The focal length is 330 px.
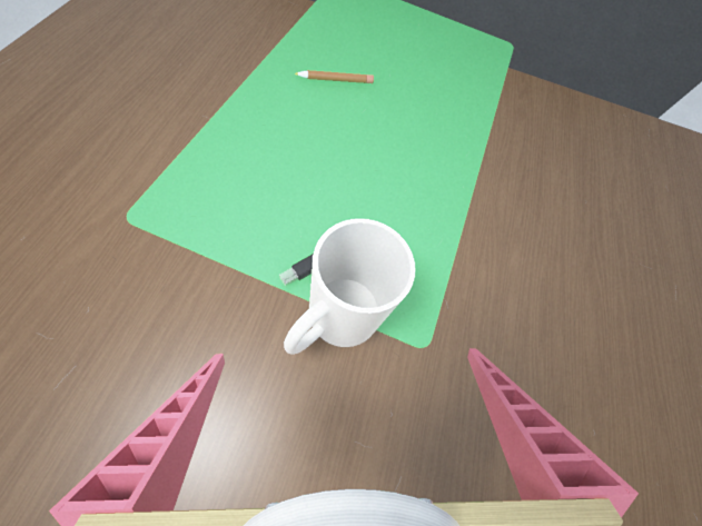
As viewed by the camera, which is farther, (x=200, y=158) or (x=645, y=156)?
(x=645, y=156)

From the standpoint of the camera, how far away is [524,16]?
753mm

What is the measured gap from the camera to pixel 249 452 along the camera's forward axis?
0.27 meters

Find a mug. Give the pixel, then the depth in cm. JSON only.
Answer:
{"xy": [356, 279], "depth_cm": 33.1}

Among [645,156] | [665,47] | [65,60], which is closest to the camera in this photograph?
[65,60]

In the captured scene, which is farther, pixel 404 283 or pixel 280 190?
pixel 280 190

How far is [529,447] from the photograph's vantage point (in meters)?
0.10

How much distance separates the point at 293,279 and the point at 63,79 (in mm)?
388

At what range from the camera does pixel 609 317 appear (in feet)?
1.20

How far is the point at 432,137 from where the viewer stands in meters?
0.45

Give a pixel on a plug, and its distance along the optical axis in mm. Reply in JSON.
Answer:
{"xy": [298, 270], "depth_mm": 322}

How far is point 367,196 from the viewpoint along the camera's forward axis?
39.0 cm

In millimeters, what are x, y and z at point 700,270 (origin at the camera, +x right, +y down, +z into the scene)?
(443, 10, 414)

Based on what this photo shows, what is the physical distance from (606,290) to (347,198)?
0.32m

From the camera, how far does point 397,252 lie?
247 mm

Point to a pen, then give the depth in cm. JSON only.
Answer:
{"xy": [337, 77], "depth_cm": 46.0}

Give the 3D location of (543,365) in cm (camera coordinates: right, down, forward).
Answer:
(19.5, 10.4, 33.1)

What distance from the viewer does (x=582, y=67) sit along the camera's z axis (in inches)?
31.71

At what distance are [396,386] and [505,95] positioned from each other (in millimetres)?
474

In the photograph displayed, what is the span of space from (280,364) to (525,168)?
0.40 meters
